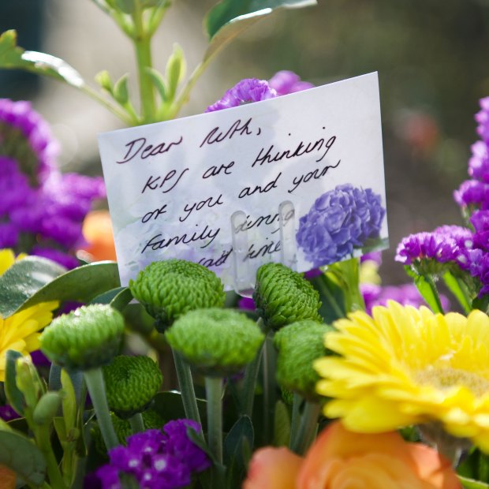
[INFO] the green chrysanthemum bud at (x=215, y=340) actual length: 30 millimeters
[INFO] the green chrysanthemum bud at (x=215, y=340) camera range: 320 millimeters
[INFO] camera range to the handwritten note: 398 millimeters
